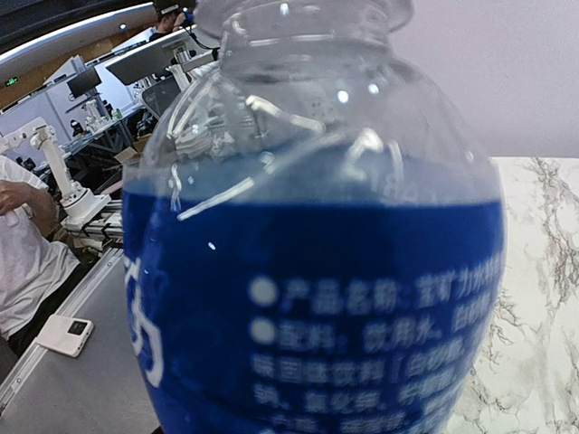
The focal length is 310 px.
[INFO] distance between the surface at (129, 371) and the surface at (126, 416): 0.075 metres
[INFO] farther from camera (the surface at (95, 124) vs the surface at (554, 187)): the surface at (95, 124)
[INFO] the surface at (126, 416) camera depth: 0.321 metres
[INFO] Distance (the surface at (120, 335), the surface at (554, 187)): 0.794 metres
